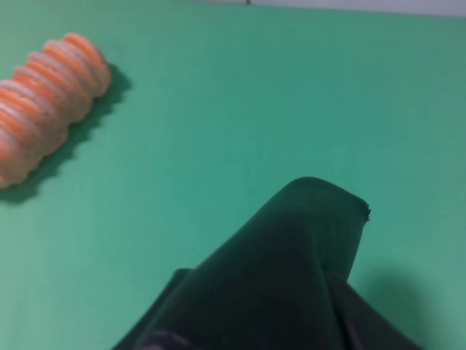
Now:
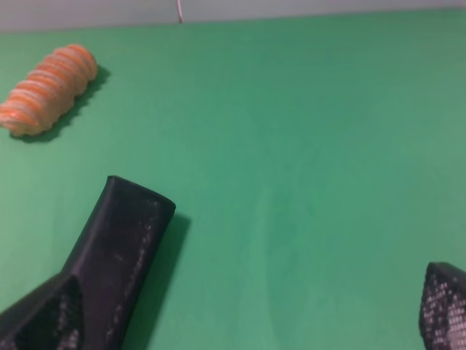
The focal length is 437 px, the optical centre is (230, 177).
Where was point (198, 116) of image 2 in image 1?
[257, 187]
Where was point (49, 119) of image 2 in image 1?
[21, 169]
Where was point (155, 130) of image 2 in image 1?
[185, 207]
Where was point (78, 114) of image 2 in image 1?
[71, 156]
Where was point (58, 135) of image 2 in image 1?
[35, 194]
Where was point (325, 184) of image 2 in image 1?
out of view
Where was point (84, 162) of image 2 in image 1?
[65, 256]
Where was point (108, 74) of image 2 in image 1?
[127, 85]
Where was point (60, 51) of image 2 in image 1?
[52, 48]
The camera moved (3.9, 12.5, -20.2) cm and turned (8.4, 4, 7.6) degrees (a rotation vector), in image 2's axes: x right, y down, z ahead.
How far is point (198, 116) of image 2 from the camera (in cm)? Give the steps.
In image 1: (257, 187)
Lens distortion: small
Corrected for the turn = (257, 187) rotated by (-8.4, -4, -7.6) degrees = (232, 250)
Parallax in y = 250 - 116 = 134 px
Pixels from centre = 250 - 177 = 73 px
Depth = (focal length · move down - pixels from centre · move ahead) / parallax = (437 · 12.5 - 73 · (-20.2)) / 134 = (5462.5 - (-1474.6)) / 134 = 6937.1 / 134 = 51.8 cm
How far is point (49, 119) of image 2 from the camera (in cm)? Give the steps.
In image 1: (21, 169)
Lens distortion: small
Corrected for the turn = (21, 169) rotated by (-8.4, -4, -7.6) degrees = (-16, 266)
Parallax in y = 266 - 119 = 147 px
Pixels from centre = 266 - 177 = 89 px
Depth = (focal length · move down - pixels from centre · move ahead) / parallax = (437 · 12.5 - 89 · (-20.2)) / 147 = (5462.5 - (-1797.8)) / 147 = 7260.3 / 147 = 49.4 cm
